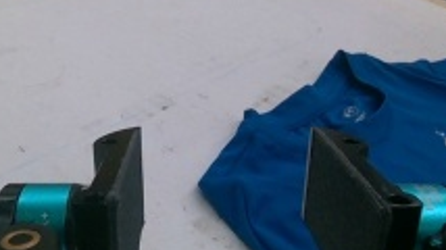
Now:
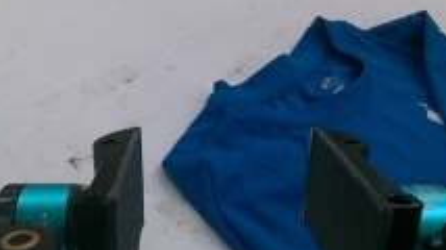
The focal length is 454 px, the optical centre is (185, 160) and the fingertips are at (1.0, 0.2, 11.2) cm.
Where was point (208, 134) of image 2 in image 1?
[240, 158]
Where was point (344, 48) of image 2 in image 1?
[365, 80]
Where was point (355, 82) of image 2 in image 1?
[376, 111]
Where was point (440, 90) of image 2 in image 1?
out of view
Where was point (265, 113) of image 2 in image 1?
[291, 139]
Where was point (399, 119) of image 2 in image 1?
[418, 147]
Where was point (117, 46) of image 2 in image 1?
[154, 76]
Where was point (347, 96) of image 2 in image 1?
[368, 125]
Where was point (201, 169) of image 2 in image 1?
[234, 190]
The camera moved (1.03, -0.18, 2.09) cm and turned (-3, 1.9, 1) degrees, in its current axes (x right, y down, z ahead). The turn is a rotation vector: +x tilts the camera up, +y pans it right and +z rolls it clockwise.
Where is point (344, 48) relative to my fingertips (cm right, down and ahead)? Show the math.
Same point in image 1: (365, 80)
Lens distortion: small
Corrected for the turn = (365, 80) rotated by (3, -1.9, -1) degrees = (348, 53)
Parallax in y = 53 − 48 = 5 px, too small to triangulate
Depth by eye ≈ 32.9 cm
Right of the camera = (x − centre x) × depth / focal length = (344 − 185) × 32.9 / 454 = 11.5 cm
Down from the camera = (y − centre y) × depth / focal length = (48 − 160) × 32.9 / 454 = -8.1 cm
From the fingertips = (right, down, depth) − fingertips = (11.5, -8.1, 32.9) − (1.0, 0.2, 11.2) = (10.5, -8.3, 21.7) cm
If I closed now, would that point be between the fingertips? no
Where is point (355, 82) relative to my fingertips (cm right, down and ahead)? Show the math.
Same point in image 1: (376, 111)
Lens distortion: small
Corrected for the turn = (376, 111) rotated by (3, -1.9, -1) degrees = (359, 84)
Parallax in x = 359 − 355 = 4 px, too small to triangulate
Depth by eye ≈ 28.8 cm
Right of the camera = (x − centre x) × depth / focal length = (355 − 185) × 28.8 / 454 = 10.8 cm
Down from the camera = (y − centre y) × depth / focal length = (82 − 160) × 28.8 / 454 = -4.9 cm
From the fingertips = (right, down, depth) − fingertips = (10.8, -4.9, 28.8) − (1.0, 0.2, 11.2) = (9.8, -5.1, 17.6) cm
If I closed now, would that point be between the fingertips? no
